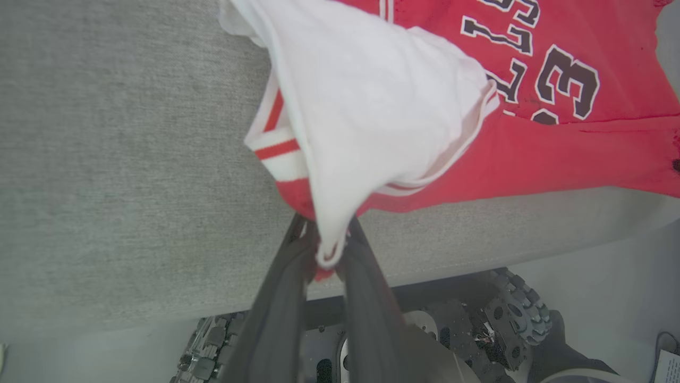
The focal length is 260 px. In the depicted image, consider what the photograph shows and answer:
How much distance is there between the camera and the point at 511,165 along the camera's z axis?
0.185 m

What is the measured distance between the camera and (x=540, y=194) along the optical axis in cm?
22.8

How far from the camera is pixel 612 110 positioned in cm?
23.2

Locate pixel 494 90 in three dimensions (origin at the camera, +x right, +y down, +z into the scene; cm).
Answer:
(9.2, -5.4, 15.2)

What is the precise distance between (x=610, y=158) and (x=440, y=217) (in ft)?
0.565

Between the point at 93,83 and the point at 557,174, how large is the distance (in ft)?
0.989

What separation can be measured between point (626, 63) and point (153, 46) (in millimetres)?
382

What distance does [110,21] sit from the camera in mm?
111

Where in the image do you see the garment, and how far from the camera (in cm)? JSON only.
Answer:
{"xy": [521, 160], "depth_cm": 18.7}

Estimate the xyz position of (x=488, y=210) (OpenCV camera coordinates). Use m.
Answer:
(0.122, 0.023, 0.211)

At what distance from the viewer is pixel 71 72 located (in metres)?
0.108

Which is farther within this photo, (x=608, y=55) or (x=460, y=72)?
(x=608, y=55)

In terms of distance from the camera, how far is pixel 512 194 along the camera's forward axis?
20.8 cm

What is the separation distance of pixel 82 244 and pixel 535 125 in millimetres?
293

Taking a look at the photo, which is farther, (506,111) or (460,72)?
(506,111)

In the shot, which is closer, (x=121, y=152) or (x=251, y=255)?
(x=121, y=152)

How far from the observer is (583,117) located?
22.4 cm

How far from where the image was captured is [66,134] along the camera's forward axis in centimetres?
11.0
